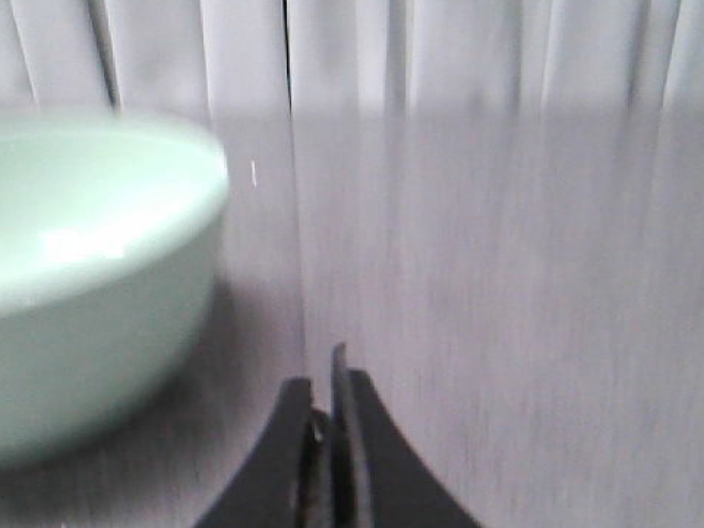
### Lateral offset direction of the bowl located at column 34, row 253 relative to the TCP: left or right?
left

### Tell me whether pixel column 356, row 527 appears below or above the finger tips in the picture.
below

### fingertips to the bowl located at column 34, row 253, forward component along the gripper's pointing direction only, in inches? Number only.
10.6

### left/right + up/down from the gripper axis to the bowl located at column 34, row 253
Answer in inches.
6.3 left, 3.1 down

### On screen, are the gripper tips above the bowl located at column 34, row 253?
no

